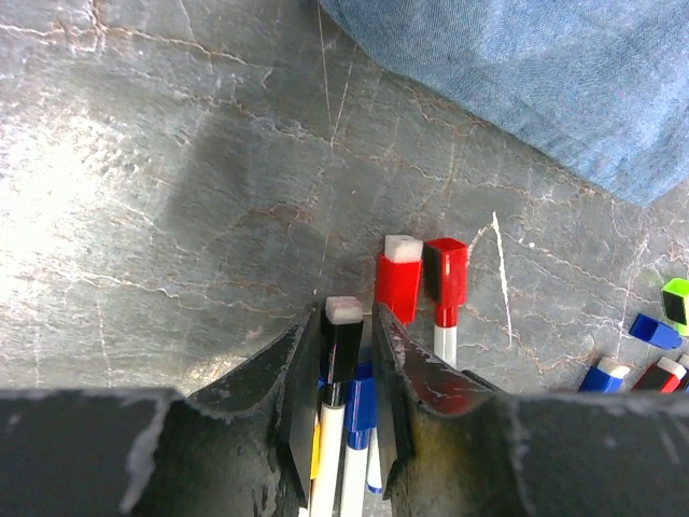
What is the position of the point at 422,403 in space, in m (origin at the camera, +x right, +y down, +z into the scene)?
(0.011, 0.023, 0.067)

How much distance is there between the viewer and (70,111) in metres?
0.107

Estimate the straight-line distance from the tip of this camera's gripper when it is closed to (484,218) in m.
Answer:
0.069

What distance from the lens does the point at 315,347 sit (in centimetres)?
12.7

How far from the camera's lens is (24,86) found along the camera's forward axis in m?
0.102

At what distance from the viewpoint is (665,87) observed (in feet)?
0.443

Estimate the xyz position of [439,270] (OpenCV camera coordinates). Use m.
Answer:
(0.033, 0.005, 0.155)

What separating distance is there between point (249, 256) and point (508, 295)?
11.6 cm

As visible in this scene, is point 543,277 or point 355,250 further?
point 543,277

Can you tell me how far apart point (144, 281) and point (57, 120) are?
49 millimetres

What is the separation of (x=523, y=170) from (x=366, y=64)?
0.079 metres

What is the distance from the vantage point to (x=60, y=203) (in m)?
0.112

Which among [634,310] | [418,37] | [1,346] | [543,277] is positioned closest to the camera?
[418,37]

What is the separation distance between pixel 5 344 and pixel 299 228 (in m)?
0.090

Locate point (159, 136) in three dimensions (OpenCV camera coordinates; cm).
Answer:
(-5.3, -3.4, 11.7)

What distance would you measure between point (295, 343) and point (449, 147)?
0.093 meters

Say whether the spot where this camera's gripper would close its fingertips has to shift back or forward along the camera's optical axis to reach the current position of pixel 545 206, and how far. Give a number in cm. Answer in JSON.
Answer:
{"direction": "forward", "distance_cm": 3.0}

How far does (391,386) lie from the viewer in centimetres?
8.2

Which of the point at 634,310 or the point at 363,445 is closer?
the point at 363,445

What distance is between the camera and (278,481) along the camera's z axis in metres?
0.065

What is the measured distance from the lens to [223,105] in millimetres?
120

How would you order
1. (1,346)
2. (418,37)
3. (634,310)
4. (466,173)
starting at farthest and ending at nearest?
(634,310)
(466,173)
(1,346)
(418,37)

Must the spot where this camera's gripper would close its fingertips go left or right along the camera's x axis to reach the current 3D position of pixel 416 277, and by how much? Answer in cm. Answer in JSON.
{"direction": "right", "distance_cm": 2.5}

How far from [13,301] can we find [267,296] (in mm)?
71

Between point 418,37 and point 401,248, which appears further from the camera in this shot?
point 401,248

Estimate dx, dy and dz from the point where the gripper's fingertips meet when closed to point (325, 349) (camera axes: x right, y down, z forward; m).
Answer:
(-0.007, 0.013, 0.000)

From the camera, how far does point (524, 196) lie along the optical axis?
0.173 metres
